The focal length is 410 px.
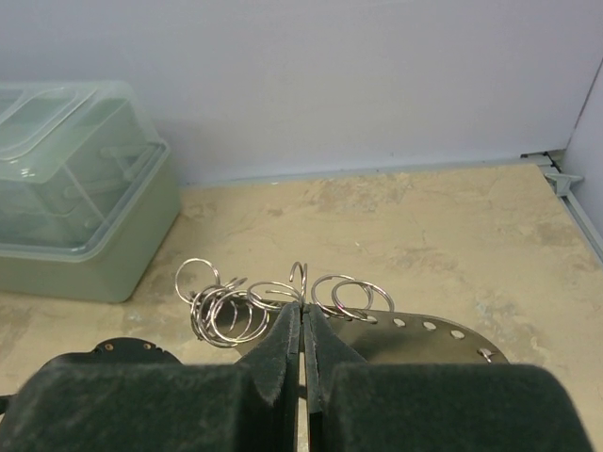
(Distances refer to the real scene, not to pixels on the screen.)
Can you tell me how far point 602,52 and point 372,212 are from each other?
374 mm

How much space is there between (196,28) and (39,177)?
28.0 cm

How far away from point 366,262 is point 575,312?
0.789 feet

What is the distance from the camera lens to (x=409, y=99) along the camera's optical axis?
0.60 m

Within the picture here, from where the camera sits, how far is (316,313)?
127 mm

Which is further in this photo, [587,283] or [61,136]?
[587,283]

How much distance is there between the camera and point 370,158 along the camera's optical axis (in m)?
0.67

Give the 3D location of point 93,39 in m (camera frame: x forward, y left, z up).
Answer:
(0.547, 0.276, 0.248)

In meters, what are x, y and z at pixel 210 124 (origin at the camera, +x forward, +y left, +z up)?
(0.635, 0.140, 0.156)

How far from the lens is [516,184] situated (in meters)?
0.60

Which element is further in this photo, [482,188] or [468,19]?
[482,188]

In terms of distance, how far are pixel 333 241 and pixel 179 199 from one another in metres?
0.24

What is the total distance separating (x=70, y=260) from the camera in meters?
0.43

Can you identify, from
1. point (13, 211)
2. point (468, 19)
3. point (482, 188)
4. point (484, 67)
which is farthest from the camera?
point (482, 188)

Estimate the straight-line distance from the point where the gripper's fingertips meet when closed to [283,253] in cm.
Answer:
40.7

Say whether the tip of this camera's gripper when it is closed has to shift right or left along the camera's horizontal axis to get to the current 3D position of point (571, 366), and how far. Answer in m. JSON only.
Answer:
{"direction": "right", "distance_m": 0.272}

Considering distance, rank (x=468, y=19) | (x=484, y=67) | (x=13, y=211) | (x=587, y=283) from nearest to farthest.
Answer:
(x=13, y=211), (x=587, y=283), (x=468, y=19), (x=484, y=67)

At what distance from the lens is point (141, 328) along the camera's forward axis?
49.5cm

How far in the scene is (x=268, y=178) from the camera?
683 mm

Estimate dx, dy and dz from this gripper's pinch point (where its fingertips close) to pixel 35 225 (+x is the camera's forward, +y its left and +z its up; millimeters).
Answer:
(272, 273, 29)

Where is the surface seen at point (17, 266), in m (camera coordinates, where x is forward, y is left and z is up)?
(0.479, 0.332, -0.048)

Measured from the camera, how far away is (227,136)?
64.7cm

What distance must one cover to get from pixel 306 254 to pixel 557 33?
43.7 cm

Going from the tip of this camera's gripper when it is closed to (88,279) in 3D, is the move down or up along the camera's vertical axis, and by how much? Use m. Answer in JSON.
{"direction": "down", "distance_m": 0.033}

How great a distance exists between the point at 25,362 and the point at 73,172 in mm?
243

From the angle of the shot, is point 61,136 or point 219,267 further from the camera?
point 219,267

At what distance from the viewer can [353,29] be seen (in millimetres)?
530
